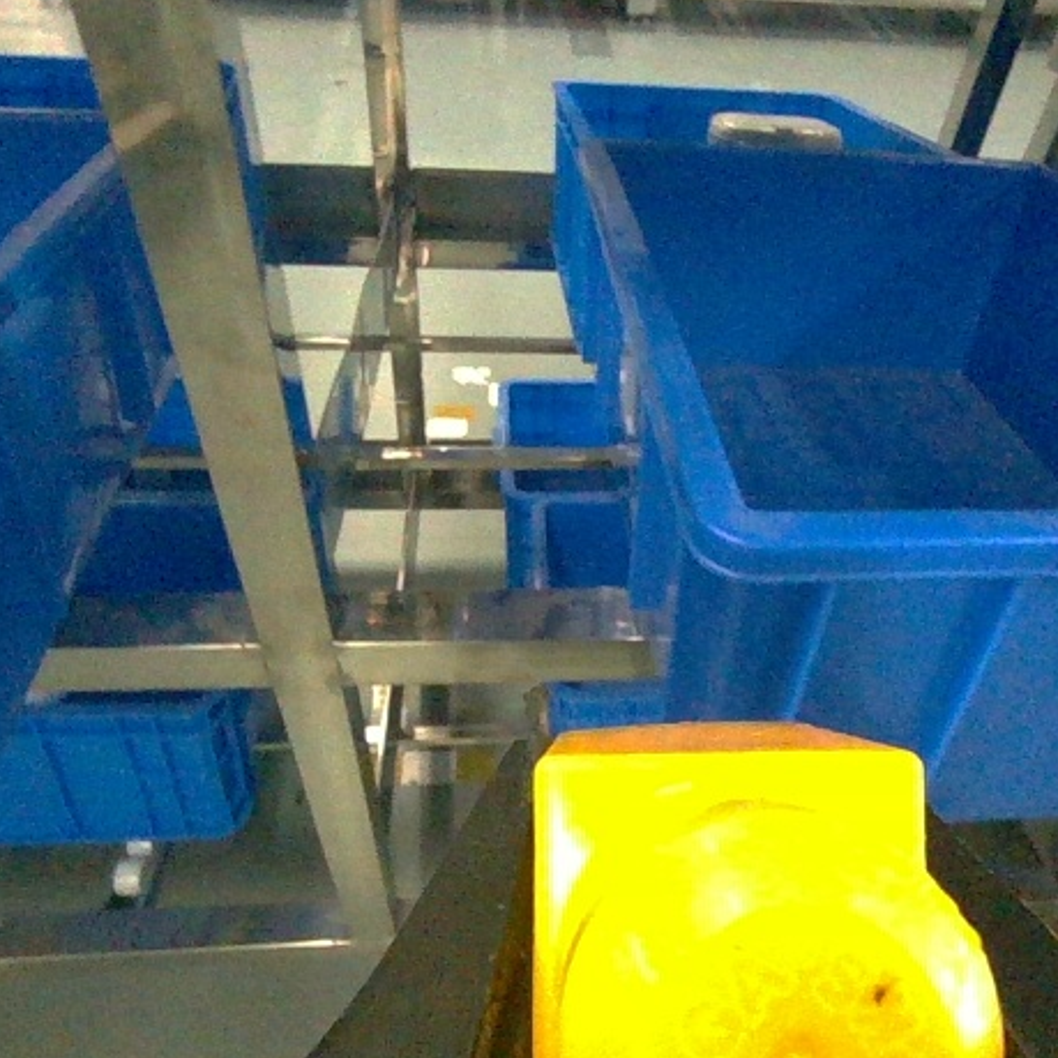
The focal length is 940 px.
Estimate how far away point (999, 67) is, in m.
0.938
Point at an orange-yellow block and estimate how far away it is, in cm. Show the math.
Pixel: (745, 918)
Opposite edges: (533, 912), (962, 912)
Size in the image = 962 - 533 = 429 px
True size ≈ 3.0 cm
Depth = focal length * true size / size in the image = 940 * 3.0 / 429 = 6.6 cm
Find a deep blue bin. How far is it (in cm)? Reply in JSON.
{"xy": [930, 436], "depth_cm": 70.2}
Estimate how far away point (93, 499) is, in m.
0.513
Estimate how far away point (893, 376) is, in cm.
77.9
